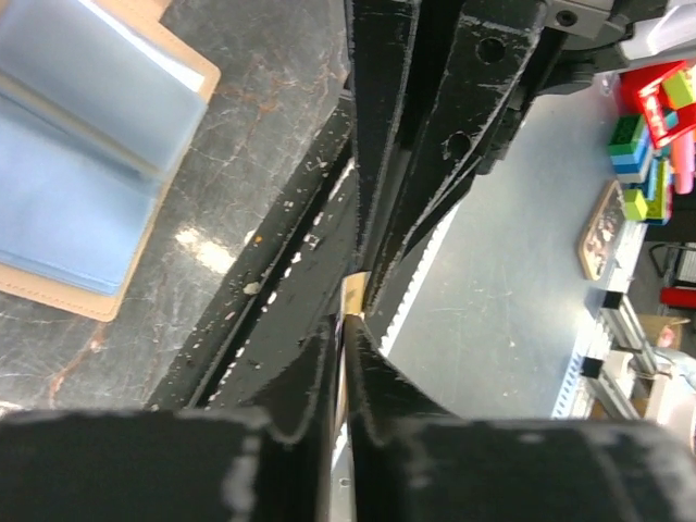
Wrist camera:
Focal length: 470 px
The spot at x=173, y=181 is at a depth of 27.0 centimeters.
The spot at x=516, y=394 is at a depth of 55.3 centimeters.
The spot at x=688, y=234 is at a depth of 280.8 centimeters.
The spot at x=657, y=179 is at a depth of 75.2 centimeters.
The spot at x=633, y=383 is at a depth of 79.7 centimeters.
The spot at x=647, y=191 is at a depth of 72.4 centimeters.
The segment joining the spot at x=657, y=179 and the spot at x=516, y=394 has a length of 45.9 centimeters.
